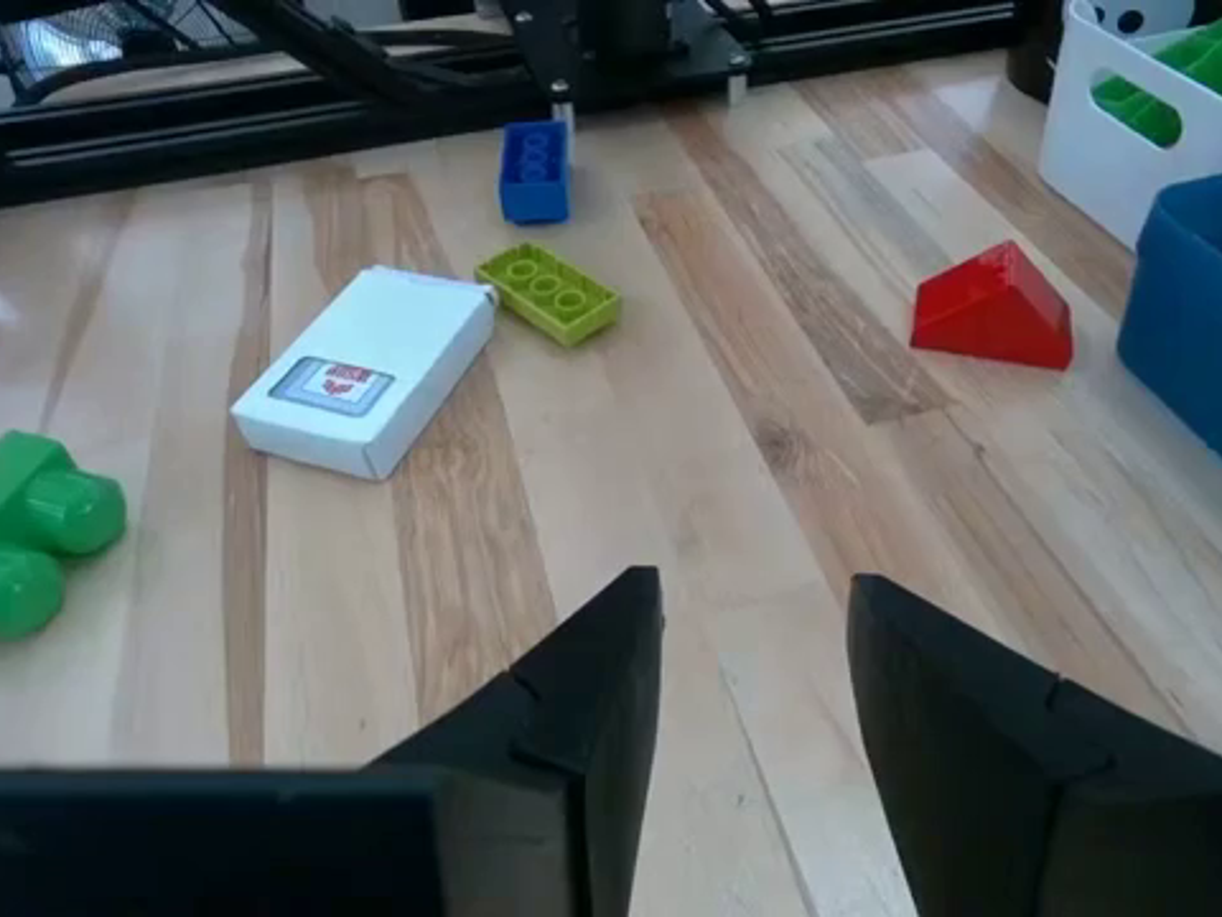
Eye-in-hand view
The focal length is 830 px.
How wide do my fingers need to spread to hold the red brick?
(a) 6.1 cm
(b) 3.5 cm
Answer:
(a)
